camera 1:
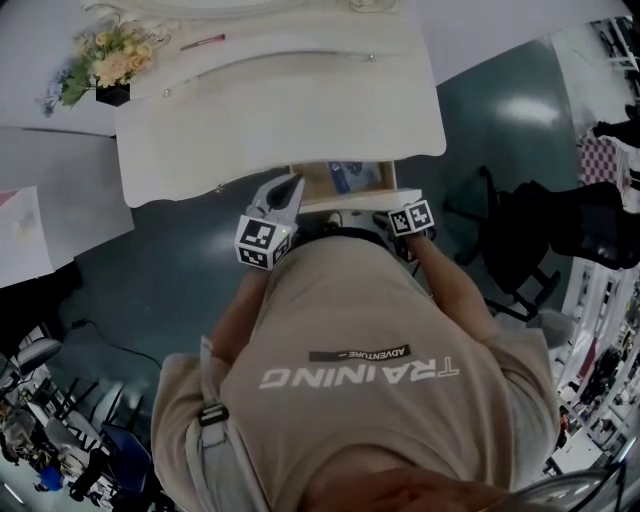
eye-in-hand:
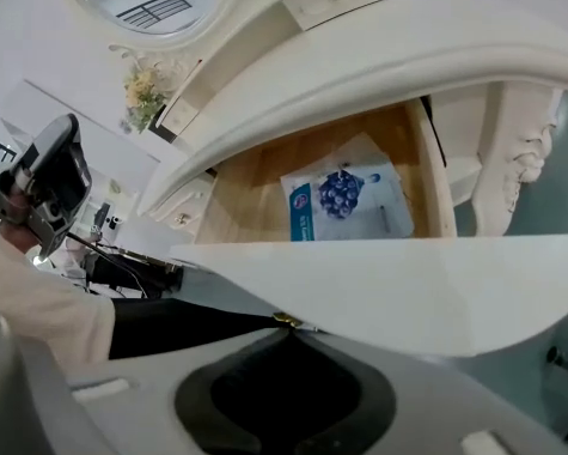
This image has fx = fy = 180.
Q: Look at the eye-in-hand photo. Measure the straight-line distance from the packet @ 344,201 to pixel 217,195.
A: 8 in
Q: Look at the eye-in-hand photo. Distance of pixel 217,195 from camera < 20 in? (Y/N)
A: Y
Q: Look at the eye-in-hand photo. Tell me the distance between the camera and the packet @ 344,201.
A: 9 in
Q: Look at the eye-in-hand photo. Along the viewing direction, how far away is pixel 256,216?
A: 13 in
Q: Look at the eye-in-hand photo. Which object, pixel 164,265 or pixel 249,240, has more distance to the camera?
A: pixel 164,265
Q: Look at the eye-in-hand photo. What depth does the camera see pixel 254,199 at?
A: 14 in
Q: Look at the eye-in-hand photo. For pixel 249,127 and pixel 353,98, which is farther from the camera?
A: pixel 249,127
